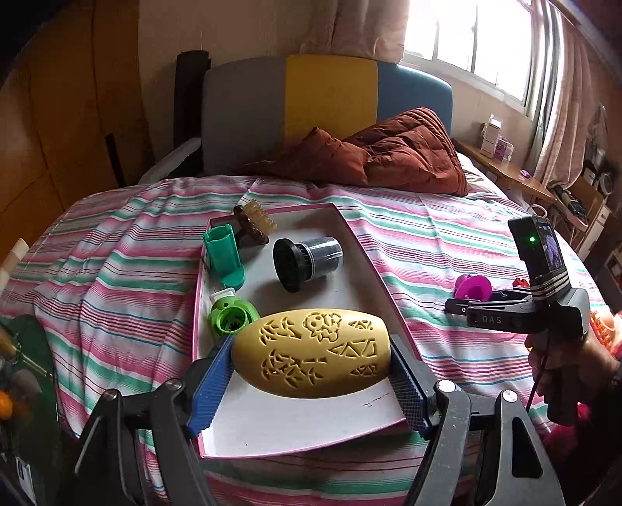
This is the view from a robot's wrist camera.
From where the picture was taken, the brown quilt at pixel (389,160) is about 44.1 centimetres away.
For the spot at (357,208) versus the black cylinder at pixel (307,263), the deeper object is the spot at (357,208).
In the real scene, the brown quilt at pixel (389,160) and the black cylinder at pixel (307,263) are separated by 34.6 centimetres, point to point.
